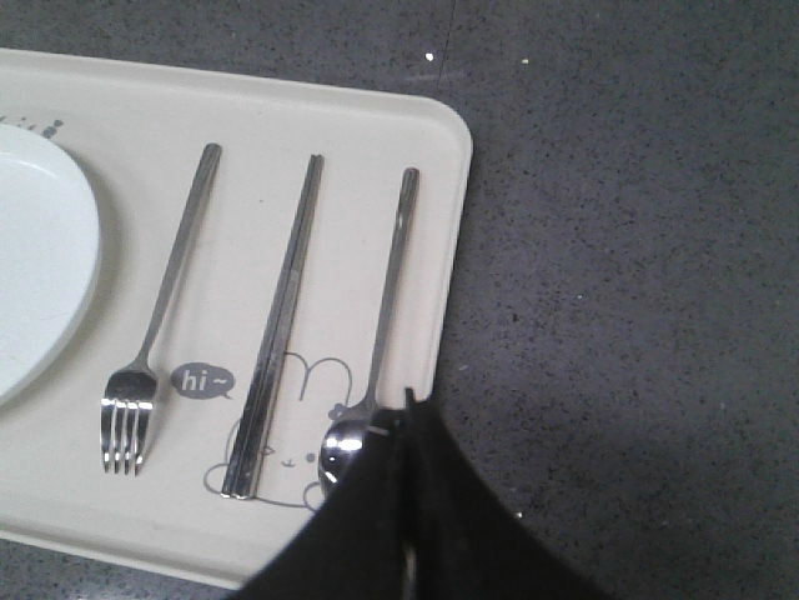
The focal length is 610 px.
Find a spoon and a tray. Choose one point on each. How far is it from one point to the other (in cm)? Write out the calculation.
Spoon: pixel (342, 443), depth ~ 28.2 cm
Tray: pixel (137, 124), depth ~ 36.8 cm
Difference in the image plane ~ 21.1 cm
Depth difference = 36.8 - 28.2 = 8.6 cm
Total distance = sqrt(difference in the image plane**2 + depth difference**2) = sqrt(21.1**2 + 8.6**2) = 22.8 cm
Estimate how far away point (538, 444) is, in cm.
28.7
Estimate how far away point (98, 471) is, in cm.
28.9
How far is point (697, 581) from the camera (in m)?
0.262
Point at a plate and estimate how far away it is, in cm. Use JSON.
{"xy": [48, 209], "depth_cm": 34.1}
